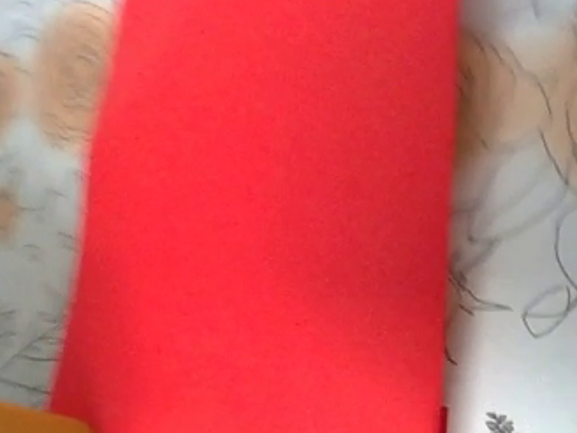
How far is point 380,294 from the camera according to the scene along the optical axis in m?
0.138

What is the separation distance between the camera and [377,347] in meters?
0.137

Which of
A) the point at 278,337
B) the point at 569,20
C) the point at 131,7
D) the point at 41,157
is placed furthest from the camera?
the point at 41,157

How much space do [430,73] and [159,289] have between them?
0.262ft

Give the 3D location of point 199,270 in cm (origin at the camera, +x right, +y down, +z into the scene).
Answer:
(-2.1, 1.3, 16.1)

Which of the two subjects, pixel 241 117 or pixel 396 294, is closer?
pixel 396 294

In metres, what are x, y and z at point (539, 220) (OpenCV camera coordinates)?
(0.044, 0.001, 0.125)

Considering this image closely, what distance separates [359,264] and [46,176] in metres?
0.107

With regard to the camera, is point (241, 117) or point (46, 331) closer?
point (241, 117)

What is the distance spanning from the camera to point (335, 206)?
0.475ft

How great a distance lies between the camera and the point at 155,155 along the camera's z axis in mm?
171

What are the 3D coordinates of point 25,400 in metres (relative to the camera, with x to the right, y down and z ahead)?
(-0.080, 0.056, 0.203)

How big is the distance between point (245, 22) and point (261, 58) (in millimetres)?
10

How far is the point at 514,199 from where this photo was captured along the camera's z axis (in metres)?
0.127

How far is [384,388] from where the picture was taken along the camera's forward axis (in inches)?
5.34

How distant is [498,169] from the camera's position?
129 mm

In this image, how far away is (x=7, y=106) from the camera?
213 mm

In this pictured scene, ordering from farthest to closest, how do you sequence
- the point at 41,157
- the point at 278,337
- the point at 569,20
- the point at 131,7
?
the point at 41,157 → the point at 131,7 → the point at 278,337 → the point at 569,20

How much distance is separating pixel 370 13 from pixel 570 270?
0.207ft

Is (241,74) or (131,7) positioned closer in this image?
(241,74)

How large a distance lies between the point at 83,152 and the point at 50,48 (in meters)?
0.035

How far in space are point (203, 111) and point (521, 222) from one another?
0.252 feet

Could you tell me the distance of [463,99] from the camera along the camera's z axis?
0.133 metres
